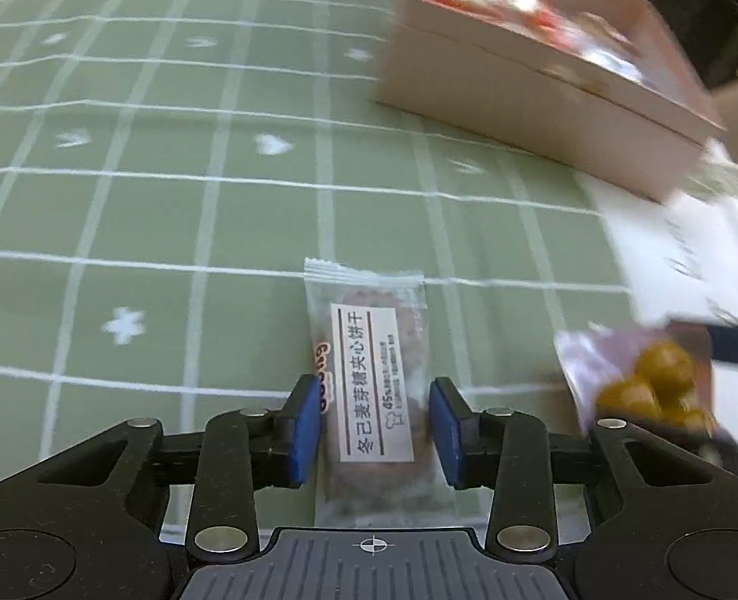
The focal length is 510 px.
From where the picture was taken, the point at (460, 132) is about 27.3 centimeters away.
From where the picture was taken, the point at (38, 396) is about 15.1 centimeters away.
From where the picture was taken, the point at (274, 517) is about 14.2 centimeters away.
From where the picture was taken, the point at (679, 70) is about 28.6 centimeters away.
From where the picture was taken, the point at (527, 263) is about 22.8 centimeters away.
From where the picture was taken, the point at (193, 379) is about 17.0 centimeters away.
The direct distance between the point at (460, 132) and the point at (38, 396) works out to 24.4 centimeters.
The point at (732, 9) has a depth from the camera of 150.0 centimeters.
